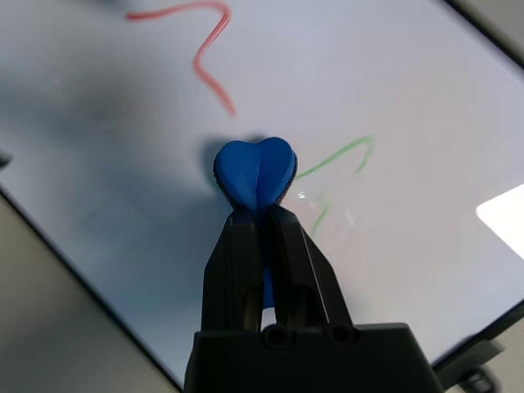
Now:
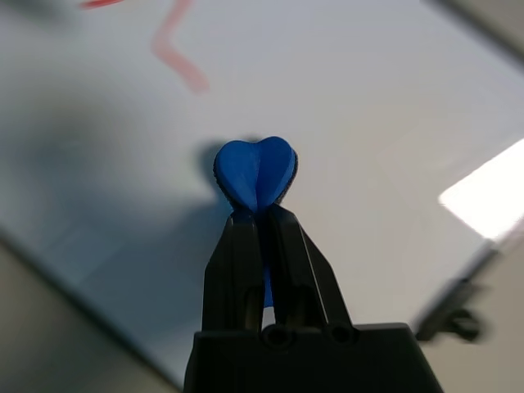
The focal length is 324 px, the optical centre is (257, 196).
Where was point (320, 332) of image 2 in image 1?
on the gripper
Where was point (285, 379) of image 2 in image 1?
on the gripper
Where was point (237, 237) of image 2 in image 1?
on the gripper
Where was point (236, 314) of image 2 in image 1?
on the gripper
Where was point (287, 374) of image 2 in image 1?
on the gripper
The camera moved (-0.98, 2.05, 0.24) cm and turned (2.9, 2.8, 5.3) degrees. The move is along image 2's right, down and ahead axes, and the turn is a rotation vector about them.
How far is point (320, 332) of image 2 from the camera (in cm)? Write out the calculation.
In image 1: it moves with the camera, so can't triangulate
Estimated depth ≈ 6.9 cm
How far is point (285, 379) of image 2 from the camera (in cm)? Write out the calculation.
In image 1: it moves with the camera, so can't triangulate
Estimated depth ≈ 6.1 cm
